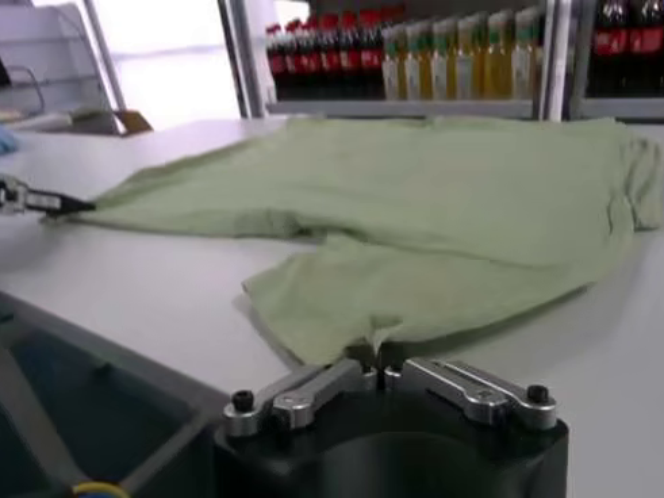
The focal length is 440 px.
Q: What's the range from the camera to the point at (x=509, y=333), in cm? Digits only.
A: 23
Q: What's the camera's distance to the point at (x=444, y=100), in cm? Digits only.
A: 118
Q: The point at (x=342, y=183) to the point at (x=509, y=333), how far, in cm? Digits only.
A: 27
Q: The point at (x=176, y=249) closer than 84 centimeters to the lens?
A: yes
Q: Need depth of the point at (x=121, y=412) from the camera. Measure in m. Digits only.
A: 1.29
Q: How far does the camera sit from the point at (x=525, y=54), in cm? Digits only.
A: 103
